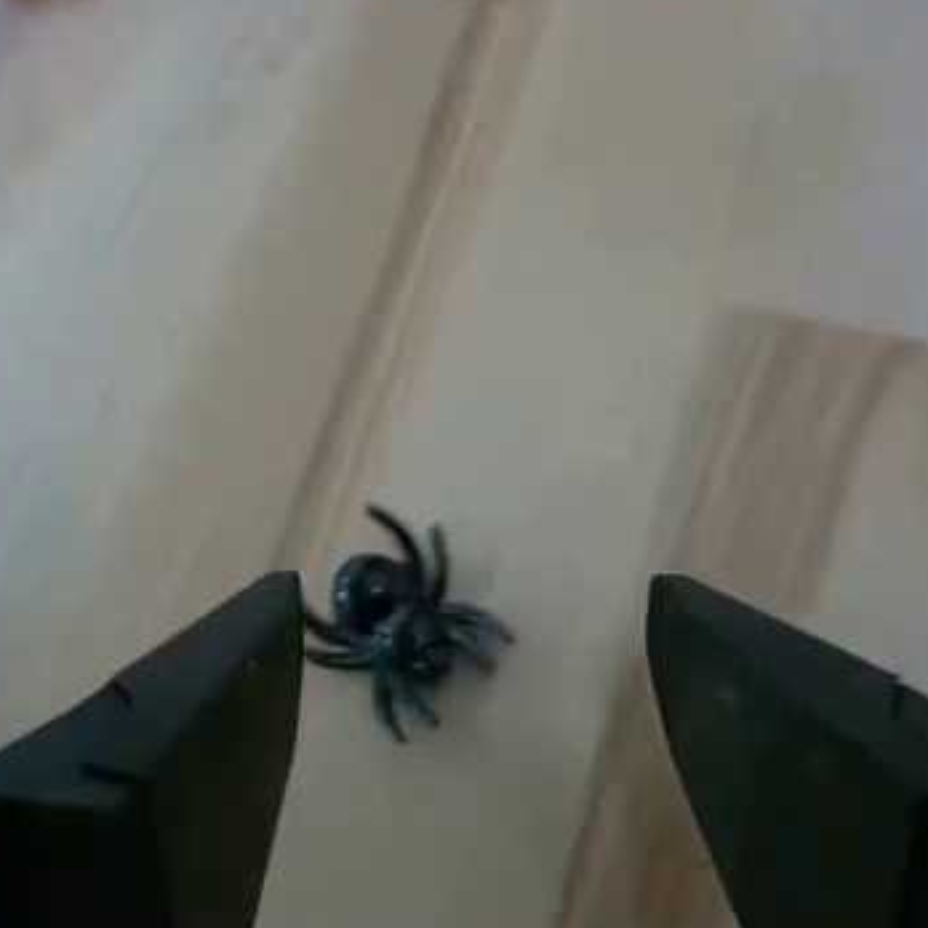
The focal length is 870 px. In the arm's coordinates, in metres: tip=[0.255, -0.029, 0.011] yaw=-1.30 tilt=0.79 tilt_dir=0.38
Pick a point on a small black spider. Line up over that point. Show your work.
Small black spider: pixel (404, 617)
Going straight down, the gripper lands at: (484, 649)
Error right in the image ≈ -0.012 m
Error up in the image ≈ 0.005 m
Image right, in the arm's axes = (cos(yaw), sin(yaw)) = (cos(-1.30), sin(-1.30)) = (0.267, -0.964)
Image up, in the arm's axes = (-sin(yaw), cos(yaw)) = (0.964, 0.267)
Move = error right × image right + error up × image up = -0.012 × (0.267, -0.964) + 0.005 × (0.964, 0.267) = (0.002, 0.013) m
Goal = tip + move = (0.255, -0.029) + (0.002, 0.013) = (0.257, -0.016) m
Length of the move = √(0.002² + 0.013²) = 0.013 m
Lined up before moving (within 0.02 m)? 0.013 < 0.02, so yes
